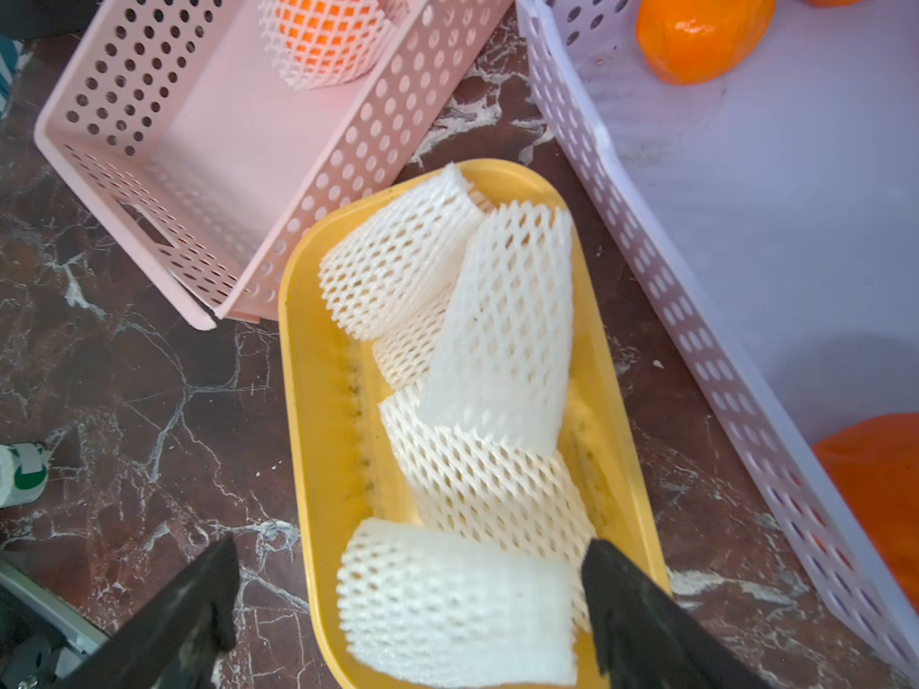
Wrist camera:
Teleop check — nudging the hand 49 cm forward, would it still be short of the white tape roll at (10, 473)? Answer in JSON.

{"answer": false}

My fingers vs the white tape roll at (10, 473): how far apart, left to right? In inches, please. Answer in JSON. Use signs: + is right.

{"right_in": -14.2}

